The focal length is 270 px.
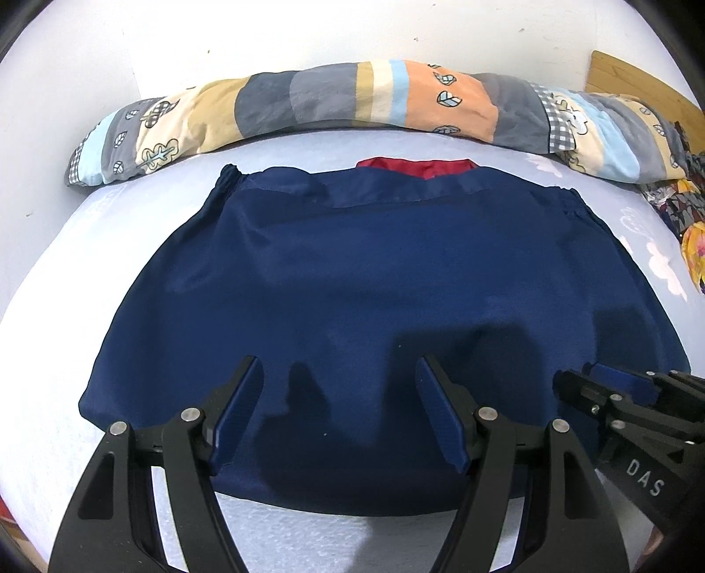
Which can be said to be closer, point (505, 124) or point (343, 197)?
point (343, 197)

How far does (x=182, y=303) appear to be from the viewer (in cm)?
19.0

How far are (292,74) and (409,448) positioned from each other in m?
0.560

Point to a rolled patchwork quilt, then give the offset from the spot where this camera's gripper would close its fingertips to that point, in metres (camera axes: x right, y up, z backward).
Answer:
[352, 101], offset (0.020, 0.355, -0.250)

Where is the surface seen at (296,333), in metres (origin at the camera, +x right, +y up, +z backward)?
(-0.027, -0.026, -0.164)

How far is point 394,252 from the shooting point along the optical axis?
0.183m

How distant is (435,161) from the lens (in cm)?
30.3

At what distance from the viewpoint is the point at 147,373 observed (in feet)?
0.486

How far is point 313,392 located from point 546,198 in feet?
1.076

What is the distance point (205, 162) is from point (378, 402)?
0.503 meters

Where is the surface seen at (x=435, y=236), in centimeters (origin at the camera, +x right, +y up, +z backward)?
(6.7, 3.9, -18.4)

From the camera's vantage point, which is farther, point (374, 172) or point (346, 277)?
point (374, 172)

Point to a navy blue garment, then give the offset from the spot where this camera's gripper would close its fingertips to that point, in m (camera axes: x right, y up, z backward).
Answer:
(374, 273), offset (0.022, 0.046, -0.047)

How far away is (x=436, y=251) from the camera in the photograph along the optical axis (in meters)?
0.177

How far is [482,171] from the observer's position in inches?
10.09

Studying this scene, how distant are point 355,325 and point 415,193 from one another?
0.164 meters

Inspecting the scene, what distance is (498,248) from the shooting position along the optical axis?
171 mm

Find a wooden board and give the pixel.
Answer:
[639, 84]

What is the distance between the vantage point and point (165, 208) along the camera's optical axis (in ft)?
1.117

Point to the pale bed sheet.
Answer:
(53,317)

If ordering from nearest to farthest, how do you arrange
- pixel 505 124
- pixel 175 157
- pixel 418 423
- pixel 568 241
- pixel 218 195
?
pixel 418 423 → pixel 568 241 → pixel 218 195 → pixel 505 124 → pixel 175 157
